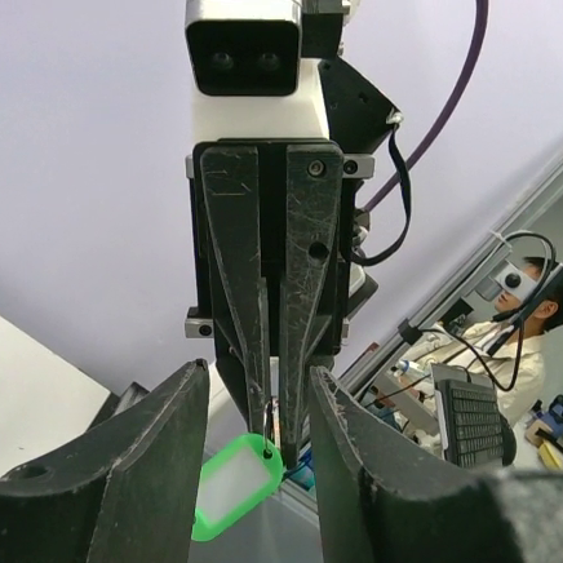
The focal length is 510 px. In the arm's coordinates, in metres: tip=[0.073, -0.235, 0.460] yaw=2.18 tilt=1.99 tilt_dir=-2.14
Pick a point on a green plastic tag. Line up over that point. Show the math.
Green plastic tag: pixel (238, 484)
Where the gripper would land: below the picture
Gap right in the picture ≈ 0.023 m
Gap up in the picture ≈ 0.006 m
Picture right, in the arm's axes = (cos(yaw), sin(yaw)) = (cos(2.18), sin(2.18)) = (-0.572, 0.820)
Picture up, in the arm's axes = (-sin(yaw), cos(yaw)) = (-0.820, -0.572)
Move = gap right × picture right + gap up × picture up = 0.023 × (-0.572, 0.820) + 0.006 × (-0.820, -0.572) = (-0.018, 0.015) m
Target = tip + move = (0.073, -0.235) + (-0.018, 0.015) = (0.055, -0.220) m
Distance to move = √((-0.018)² + 0.015²) = 0.023 m
Lined up before the move (within 0.02 m)? 0.023 ≥ 0.02, so no
